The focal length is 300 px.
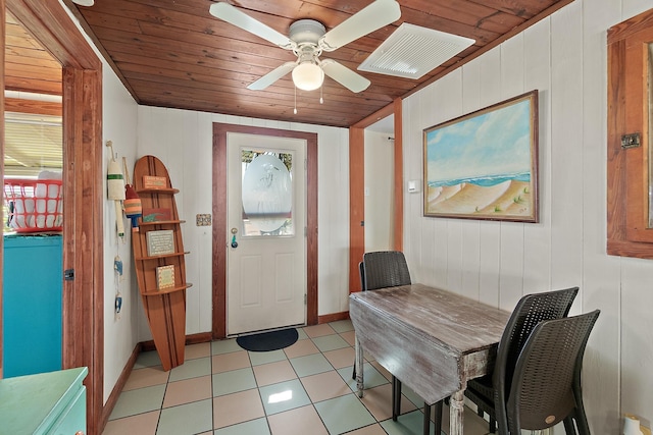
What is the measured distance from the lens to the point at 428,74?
2.28 metres

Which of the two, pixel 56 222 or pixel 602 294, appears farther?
pixel 56 222

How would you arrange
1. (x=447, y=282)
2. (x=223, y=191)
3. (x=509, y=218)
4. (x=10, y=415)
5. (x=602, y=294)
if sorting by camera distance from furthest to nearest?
(x=223, y=191)
(x=447, y=282)
(x=509, y=218)
(x=602, y=294)
(x=10, y=415)

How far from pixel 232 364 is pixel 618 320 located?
2604 millimetres

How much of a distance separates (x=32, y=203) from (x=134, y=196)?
57cm

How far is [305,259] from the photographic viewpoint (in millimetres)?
3488

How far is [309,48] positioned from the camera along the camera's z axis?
5.29 feet

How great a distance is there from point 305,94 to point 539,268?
2111 mm

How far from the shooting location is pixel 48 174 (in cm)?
207

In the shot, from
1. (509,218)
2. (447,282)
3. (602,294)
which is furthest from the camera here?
(447,282)

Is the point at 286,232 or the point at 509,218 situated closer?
the point at 509,218

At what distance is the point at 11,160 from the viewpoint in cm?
254

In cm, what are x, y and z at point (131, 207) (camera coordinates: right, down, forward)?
(-146, -8, 227)

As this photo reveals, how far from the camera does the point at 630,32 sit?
126 centimetres

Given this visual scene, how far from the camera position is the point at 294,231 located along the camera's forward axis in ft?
11.3

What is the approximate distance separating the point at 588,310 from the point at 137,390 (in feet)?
9.45

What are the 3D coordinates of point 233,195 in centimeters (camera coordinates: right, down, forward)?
(-99, -24, 320)

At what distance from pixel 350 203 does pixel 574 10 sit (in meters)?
2.50

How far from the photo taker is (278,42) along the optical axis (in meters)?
1.46

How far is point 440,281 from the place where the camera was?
2303 millimetres

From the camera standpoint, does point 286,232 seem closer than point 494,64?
No

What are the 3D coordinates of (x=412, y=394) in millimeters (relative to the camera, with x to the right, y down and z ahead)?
(623, 1283, 2186)

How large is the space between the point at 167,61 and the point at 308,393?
2.51 m
